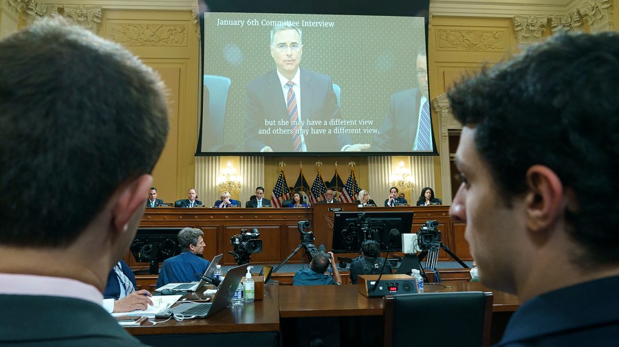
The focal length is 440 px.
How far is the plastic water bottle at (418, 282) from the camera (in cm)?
328.9
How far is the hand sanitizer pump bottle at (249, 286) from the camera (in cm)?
297.7
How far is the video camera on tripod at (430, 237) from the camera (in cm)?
413.7
